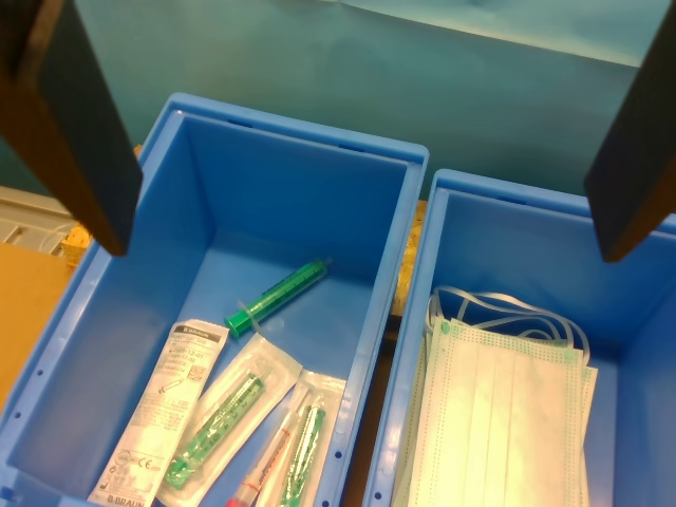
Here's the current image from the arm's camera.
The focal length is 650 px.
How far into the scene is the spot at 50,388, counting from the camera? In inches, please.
11.7
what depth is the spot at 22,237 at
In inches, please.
18.4
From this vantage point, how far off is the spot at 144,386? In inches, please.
15.5
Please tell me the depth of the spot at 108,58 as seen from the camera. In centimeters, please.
46.3
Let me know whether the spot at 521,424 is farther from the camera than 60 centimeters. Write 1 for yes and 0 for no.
0
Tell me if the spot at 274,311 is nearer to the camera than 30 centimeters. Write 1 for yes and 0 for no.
0
